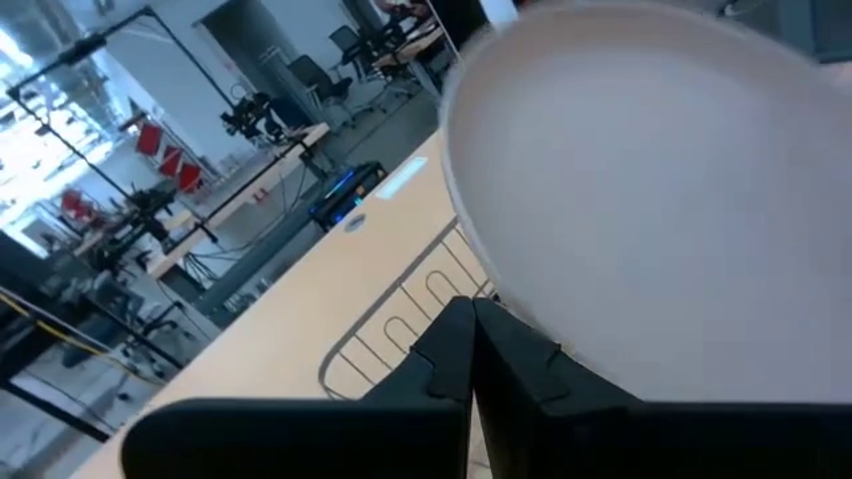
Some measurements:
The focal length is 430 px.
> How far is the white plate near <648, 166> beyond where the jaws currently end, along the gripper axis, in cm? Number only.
7.6
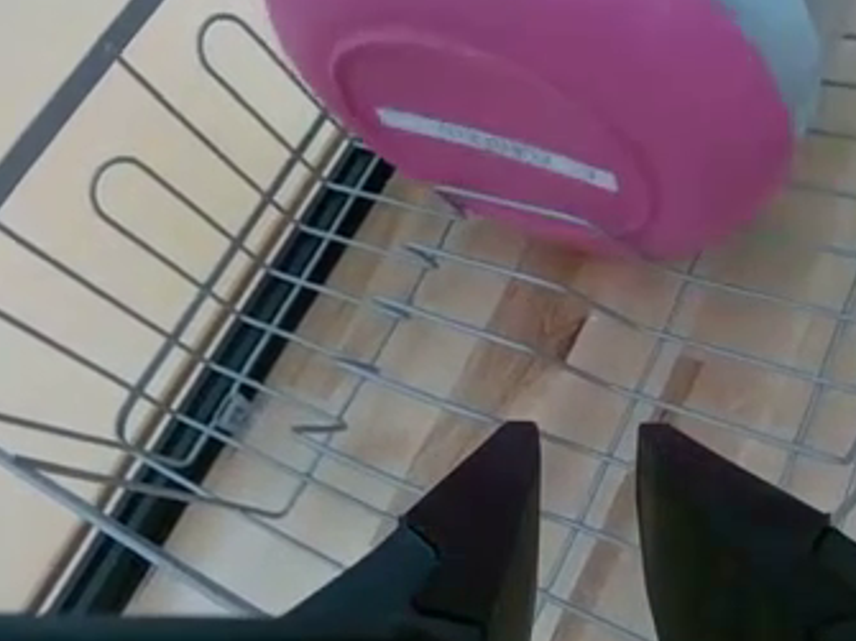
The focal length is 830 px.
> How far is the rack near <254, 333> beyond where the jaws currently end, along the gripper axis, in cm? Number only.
28.0
